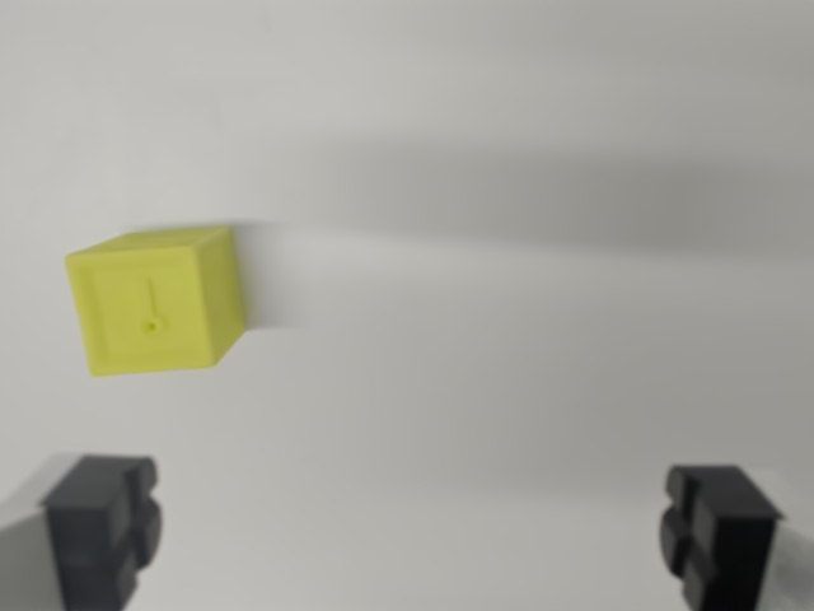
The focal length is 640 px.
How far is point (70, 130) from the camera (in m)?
0.30
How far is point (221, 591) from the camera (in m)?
0.37
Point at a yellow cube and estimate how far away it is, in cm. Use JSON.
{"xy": [157, 293], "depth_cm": 27.2}
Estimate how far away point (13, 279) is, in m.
0.32
